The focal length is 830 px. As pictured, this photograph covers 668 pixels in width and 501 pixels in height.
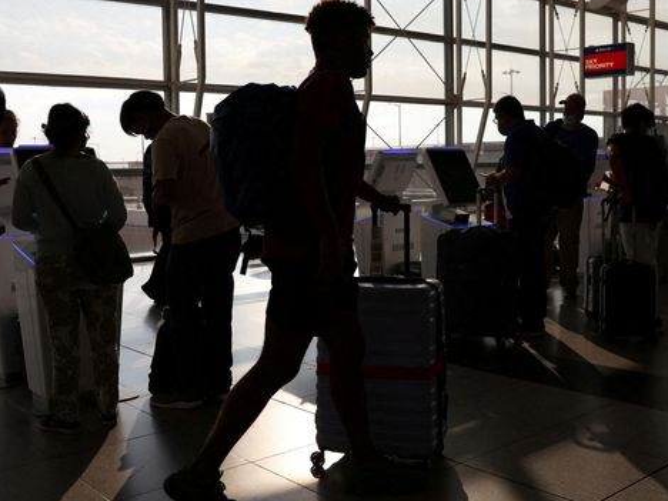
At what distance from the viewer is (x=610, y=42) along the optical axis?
17.0 meters

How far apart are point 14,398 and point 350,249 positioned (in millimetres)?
2205

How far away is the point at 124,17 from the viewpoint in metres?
9.59

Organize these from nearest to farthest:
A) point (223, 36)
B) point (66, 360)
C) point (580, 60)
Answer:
point (66, 360), point (223, 36), point (580, 60)

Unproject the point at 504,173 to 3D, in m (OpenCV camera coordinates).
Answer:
(1.04, -0.47, 4.98)

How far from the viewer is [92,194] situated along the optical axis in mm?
3332

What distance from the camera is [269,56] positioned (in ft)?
35.6

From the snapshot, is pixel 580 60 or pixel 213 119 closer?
pixel 213 119

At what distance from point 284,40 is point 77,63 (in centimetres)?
297

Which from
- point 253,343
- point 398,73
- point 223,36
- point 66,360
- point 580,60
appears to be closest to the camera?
point 66,360

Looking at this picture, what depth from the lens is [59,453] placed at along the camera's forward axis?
3.12 meters

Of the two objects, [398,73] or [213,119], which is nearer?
[213,119]

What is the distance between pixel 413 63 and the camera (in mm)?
12812

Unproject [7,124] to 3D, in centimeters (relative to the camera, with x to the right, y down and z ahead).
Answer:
(-188, -73, 488)

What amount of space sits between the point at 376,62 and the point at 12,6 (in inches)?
216

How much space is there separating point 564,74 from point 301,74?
644 centimetres

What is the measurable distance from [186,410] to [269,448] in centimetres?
69

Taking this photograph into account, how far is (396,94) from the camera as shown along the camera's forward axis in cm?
1236

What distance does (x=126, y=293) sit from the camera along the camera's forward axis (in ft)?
23.9

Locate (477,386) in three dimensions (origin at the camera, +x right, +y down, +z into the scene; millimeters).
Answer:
(680, 641, 3890)

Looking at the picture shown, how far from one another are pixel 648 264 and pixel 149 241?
6.78 metres

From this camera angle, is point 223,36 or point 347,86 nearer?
point 347,86

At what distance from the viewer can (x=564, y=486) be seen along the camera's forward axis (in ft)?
8.59
